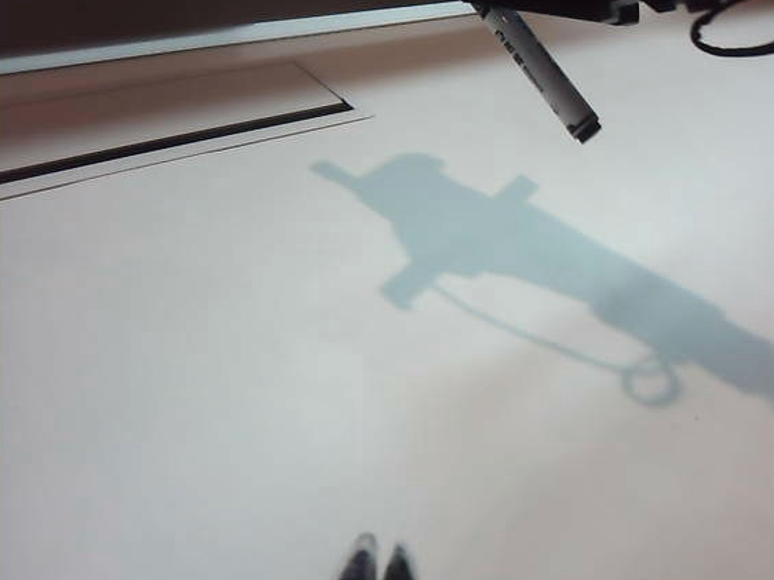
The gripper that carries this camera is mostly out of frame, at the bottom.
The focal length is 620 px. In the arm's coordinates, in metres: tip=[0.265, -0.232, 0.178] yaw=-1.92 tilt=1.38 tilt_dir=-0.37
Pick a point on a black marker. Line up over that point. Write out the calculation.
Black marker: at (506, 24)
Spot straight below the gripper: below the image
Offset right in the image ≈ 0.037 m
Offset up in the image ≈ 0.293 m
Image right, in the arm's axes = (cos(yaw), sin(yaw)) = (cos(-1.92), sin(-1.92)) = (-0.342, -0.940)
Image up, in the arm's axes = (-sin(yaw), cos(yaw)) = (0.940, -0.342)
Move = offset right * image right + offset up * image up = 0.037 * (-0.342, -0.940) + 0.293 * (0.940, -0.342) = (0.263, -0.135) m
New position = tip + move = (0.265, -0.232) + (0.263, -0.135) = (0.528, -0.367) m
Length of the move = sqrt(0.263^2 + (-0.135)^2) = 0.296 m
Lined up already (within 0.02 m)? 0.296 >= 0.02, so no
